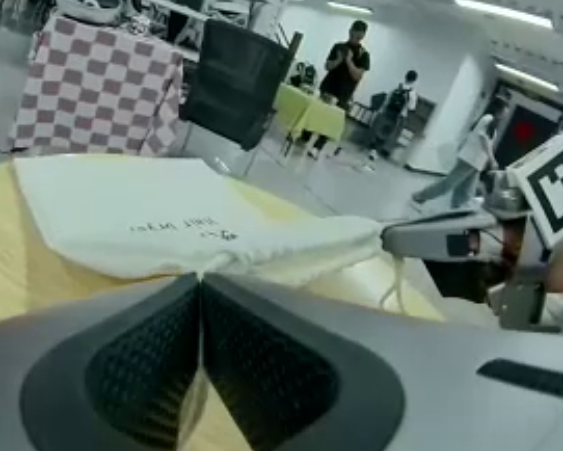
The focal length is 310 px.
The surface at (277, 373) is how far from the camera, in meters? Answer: 0.097m or so.
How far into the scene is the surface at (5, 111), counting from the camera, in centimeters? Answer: I'd estimate 133.1cm.
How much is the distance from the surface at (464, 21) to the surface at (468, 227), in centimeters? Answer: Approximately 604.5cm.
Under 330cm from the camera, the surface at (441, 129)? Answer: No
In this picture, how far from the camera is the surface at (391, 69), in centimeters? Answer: Around 508.5cm.
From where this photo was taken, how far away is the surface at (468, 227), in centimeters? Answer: I'd say 27.9cm.
